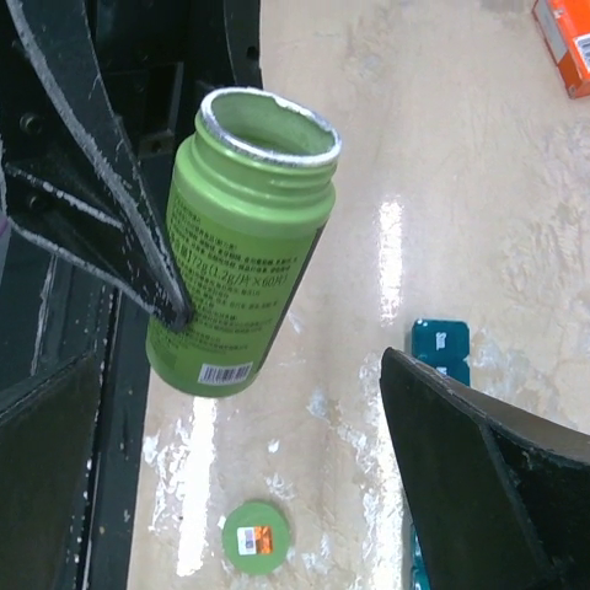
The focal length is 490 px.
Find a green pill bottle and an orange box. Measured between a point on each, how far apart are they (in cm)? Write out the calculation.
Green pill bottle: at (251, 199), depth ≈ 12.7 cm
Orange box: at (584, 31), depth ≈ 39.7 cm
Gap across the image ≈ 34.4 cm
Depth gap = 39.7 - 12.7 = 27.0 cm
Distance = sqrt(gap across the image^2 + depth gap^2) = sqrt(34.4^2 + 27.0^2) = 43.7 cm
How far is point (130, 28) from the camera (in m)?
0.17
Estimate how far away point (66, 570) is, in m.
0.38
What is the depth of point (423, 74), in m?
0.44
